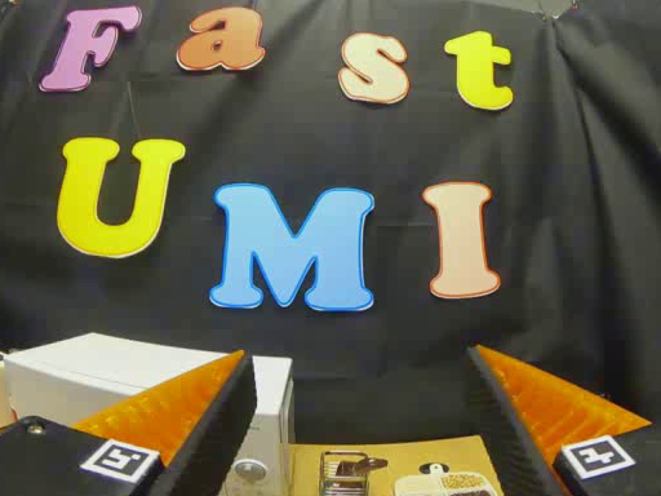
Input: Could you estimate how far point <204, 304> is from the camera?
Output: roughly 855 mm
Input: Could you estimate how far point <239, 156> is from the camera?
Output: roughly 897 mm
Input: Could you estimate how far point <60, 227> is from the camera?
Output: roughly 841 mm
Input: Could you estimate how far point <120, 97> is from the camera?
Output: roughly 888 mm
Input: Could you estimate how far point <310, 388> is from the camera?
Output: roughly 840 mm
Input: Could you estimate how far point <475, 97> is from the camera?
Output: roughly 946 mm
